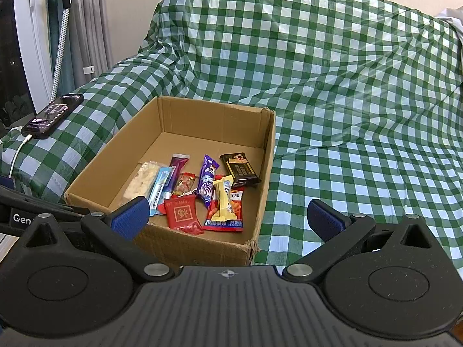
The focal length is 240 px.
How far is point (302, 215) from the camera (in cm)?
42.2
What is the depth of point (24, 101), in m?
1.103
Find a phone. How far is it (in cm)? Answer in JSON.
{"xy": [40, 126], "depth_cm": 33.8}
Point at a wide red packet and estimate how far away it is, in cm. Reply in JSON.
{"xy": [181, 212], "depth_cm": 37.2}
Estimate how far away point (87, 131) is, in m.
0.398
